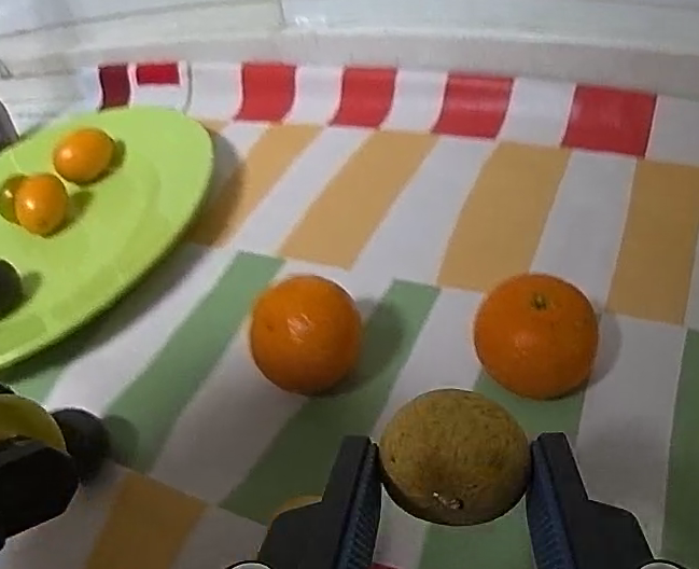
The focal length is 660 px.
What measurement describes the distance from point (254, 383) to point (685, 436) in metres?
0.152

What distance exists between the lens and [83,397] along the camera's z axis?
25.5 centimetres

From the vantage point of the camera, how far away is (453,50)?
1.128 feet

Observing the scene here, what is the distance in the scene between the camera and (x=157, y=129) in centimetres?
37.8

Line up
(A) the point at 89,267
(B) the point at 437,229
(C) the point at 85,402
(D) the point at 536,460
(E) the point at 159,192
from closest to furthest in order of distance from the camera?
(D) the point at 536,460
(C) the point at 85,402
(B) the point at 437,229
(A) the point at 89,267
(E) the point at 159,192

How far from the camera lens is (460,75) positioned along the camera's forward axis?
13.68 inches

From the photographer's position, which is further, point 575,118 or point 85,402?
point 575,118

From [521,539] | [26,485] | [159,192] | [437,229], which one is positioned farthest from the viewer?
[159,192]

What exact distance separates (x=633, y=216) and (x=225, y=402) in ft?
0.607

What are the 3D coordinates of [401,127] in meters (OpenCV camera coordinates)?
(0.027, -0.085, 0.356)

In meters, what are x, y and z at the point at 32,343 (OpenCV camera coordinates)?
(-0.134, 0.024, 0.256)

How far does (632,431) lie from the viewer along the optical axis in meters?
0.194

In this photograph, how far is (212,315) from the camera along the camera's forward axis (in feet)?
0.902

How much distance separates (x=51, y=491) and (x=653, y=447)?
0.171m

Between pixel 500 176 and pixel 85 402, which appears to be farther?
pixel 500 176

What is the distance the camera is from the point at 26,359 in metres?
0.279

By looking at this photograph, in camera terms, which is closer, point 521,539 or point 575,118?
point 521,539

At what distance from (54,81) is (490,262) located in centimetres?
42.1

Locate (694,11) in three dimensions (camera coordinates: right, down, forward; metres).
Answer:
(0.169, -0.139, 0.281)

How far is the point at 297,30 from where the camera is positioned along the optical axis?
1.259 feet

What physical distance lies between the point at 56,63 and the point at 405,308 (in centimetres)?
40.0

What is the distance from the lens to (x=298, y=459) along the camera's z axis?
0.215 metres

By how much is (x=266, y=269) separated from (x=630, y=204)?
163 mm
